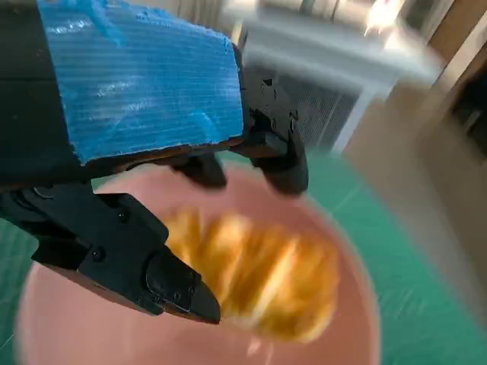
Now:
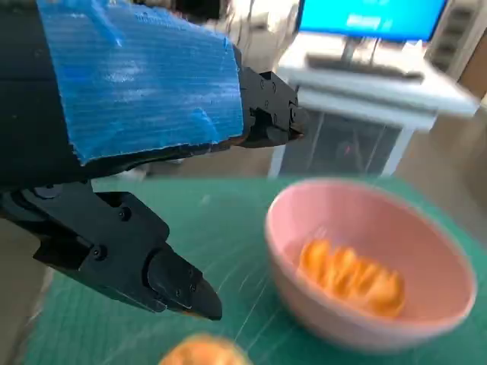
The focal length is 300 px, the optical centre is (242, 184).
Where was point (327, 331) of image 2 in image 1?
out of view
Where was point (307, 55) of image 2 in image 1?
[261, 1]
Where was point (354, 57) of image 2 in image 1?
[315, 8]
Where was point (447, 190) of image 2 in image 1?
[402, 160]
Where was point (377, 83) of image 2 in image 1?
[337, 39]
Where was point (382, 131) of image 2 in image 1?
[340, 97]
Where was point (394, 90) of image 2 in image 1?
[354, 50]
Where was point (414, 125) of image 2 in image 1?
[373, 90]
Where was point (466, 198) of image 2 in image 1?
[418, 168]
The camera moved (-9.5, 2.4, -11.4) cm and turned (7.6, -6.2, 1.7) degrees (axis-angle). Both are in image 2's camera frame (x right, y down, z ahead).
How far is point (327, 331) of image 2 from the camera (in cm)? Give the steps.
Match in image 1: out of view, so can't triangulate
Estimated depth ≈ 24.0 cm
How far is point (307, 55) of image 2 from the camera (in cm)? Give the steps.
Match in image 1: (261, 1)
Lens distortion: small
Corrected for the turn = (261, 1) rotated by (-7.6, 6.2, -1.7) degrees = (287, 49)
Parallax in x = 287 − 307 = -20 px
Pixels from centre = 287 − 242 = 45 px
Depth = (focal length × move right − pixels from centre × move ahead) ÷ parallax = (300 × (-9.5) − 45 × (-11.4)) ÷ (-20) = (-2850 − (-513)) ÷ (-20) = -2337 ÷ (-20) = 116.8 cm
